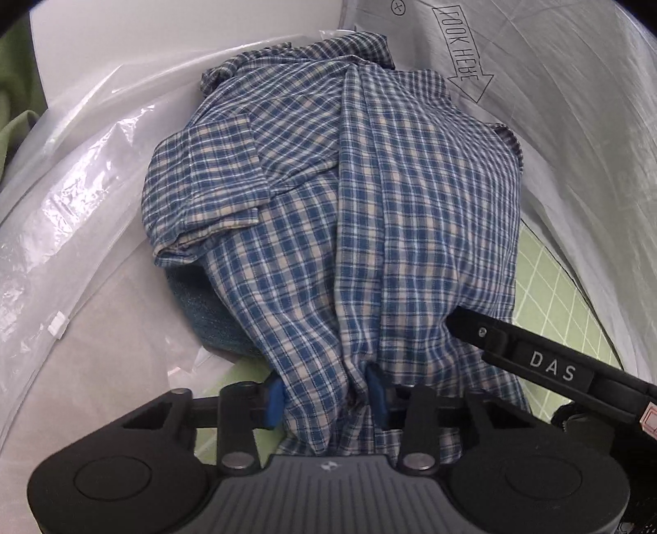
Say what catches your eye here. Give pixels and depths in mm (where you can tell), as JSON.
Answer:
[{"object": "clear plastic bag", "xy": [61, 229]}, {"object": "blue plaid shirt", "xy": [348, 226], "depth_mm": 148}, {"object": "blue denim garment", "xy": [214, 319], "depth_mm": 155}]

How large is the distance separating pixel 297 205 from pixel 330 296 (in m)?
0.05

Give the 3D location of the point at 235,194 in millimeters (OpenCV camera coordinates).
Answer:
(-48, -54, 149)

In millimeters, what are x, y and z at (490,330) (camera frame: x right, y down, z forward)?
(82, 17, 139)

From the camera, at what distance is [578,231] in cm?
30.0

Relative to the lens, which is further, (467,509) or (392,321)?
(392,321)

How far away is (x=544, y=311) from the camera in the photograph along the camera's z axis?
27.1cm

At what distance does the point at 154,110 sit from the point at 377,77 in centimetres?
20.3

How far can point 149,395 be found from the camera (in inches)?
5.80

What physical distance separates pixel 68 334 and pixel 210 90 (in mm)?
236

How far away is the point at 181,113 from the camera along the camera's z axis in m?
0.22

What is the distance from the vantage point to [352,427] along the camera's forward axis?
0.492ft

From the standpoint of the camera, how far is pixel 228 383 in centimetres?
16.4

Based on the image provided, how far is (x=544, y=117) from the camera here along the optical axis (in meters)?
0.26

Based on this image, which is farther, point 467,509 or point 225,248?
point 225,248

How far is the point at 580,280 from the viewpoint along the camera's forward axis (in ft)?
1.03

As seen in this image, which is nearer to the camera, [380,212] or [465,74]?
[380,212]
